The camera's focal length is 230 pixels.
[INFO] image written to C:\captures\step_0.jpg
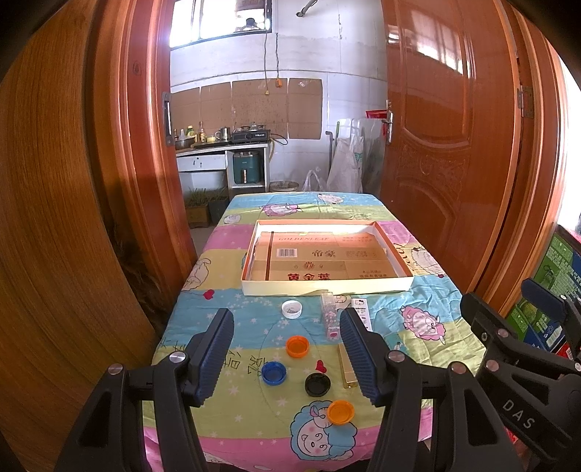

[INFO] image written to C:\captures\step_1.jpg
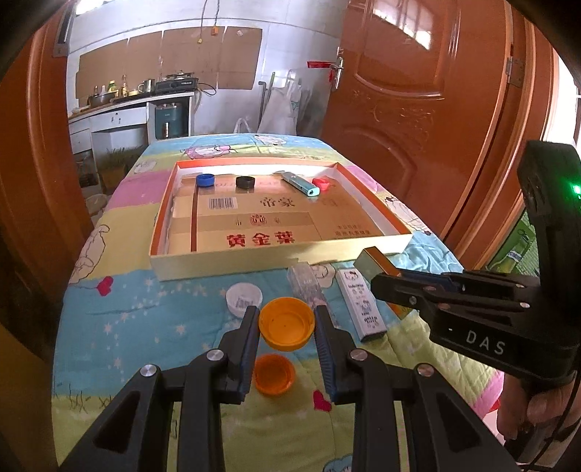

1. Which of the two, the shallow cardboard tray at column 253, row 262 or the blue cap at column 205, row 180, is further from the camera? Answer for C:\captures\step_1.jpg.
the blue cap
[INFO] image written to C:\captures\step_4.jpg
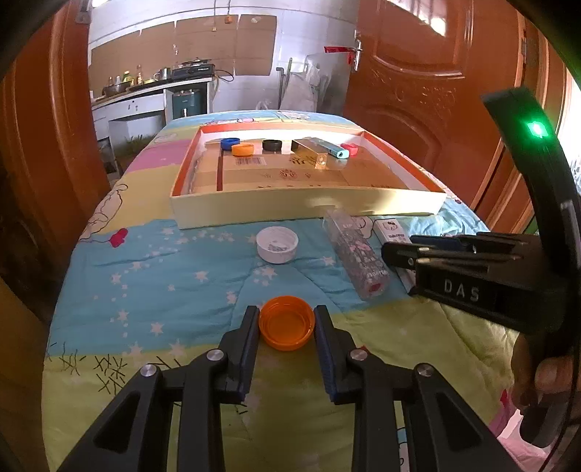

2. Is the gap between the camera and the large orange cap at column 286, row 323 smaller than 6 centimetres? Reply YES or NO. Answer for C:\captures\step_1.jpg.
NO
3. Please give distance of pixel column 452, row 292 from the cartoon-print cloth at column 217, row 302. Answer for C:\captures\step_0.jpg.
45.0 centimetres
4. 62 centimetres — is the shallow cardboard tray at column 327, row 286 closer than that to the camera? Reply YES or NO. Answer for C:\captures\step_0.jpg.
YES
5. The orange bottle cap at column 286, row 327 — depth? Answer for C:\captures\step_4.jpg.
11.3 centimetres
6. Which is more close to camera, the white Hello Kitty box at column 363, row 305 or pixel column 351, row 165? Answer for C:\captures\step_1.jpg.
the white Hello Kitty box at column 363, row 305
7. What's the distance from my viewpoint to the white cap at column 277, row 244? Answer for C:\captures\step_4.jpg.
16.4 centimetres
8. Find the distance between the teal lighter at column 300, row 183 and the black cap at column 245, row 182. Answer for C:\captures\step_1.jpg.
8.7 centimetres
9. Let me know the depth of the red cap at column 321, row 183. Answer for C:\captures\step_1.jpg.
37.2 centimetres
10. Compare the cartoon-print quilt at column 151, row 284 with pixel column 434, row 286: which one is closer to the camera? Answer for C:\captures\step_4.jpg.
pixel column 434, row 286
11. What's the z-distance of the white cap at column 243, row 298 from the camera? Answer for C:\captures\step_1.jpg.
18.0 centimetres
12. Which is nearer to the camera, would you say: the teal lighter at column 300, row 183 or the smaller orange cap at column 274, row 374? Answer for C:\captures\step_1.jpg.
the smaller orange cap
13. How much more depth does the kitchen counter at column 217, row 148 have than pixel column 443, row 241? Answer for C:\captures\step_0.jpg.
95.3 centimetres
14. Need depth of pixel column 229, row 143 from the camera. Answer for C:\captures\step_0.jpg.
171.3 centimetres
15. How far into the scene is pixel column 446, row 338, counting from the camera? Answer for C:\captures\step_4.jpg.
12.3 centimetres
